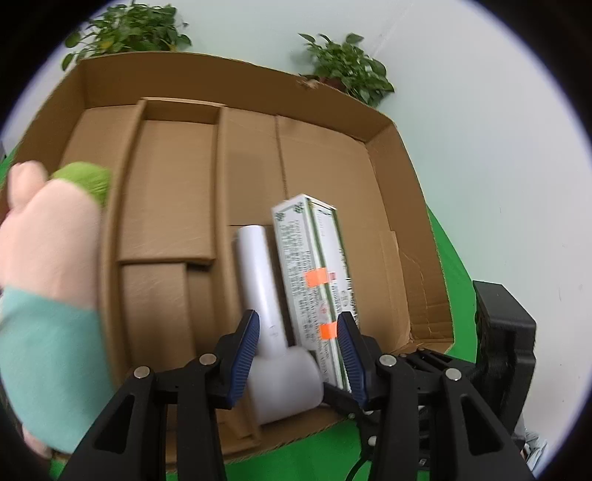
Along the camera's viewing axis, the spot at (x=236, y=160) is 23.9 centimeters out.
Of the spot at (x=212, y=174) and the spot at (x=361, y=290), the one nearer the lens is the spot at (x=212, y=174).
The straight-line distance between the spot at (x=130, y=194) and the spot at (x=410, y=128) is 95.2 centimeters.
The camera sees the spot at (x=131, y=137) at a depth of 12.7 centimeters.
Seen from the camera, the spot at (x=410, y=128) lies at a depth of 73.2 centimeters.
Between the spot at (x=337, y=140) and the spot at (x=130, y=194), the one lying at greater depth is the spot at (x=337, y=140).
